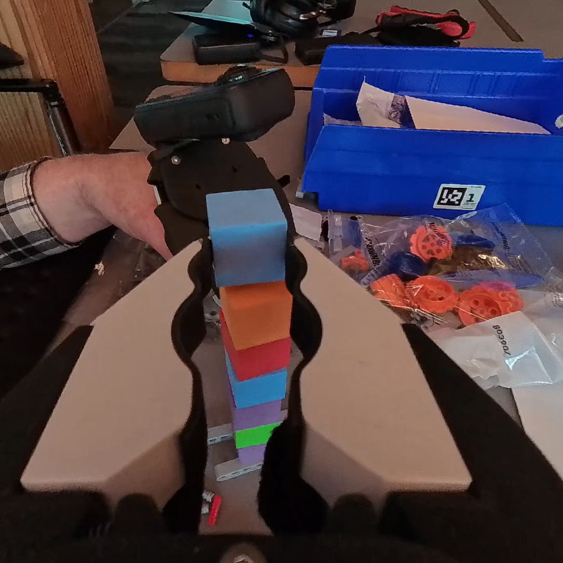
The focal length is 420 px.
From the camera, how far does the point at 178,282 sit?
0.11 metres

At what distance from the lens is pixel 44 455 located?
0.06m

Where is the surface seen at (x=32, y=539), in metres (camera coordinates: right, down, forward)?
(-0.033, 0.034, 0.053)

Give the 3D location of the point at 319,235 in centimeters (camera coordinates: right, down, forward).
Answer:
(3.4, -4.4, 41.2)

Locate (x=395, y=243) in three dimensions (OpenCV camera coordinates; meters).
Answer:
(0.102, -0.034, 0.397)

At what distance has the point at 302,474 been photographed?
0.259ft

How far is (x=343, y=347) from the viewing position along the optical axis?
0.09 meters

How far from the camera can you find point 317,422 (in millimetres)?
73

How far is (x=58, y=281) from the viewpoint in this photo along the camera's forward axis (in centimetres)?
34.0

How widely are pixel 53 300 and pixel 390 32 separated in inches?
26.25

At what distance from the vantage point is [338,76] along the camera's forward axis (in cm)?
53.2

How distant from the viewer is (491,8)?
0.92 meters

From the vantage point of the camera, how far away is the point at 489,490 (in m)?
0.07
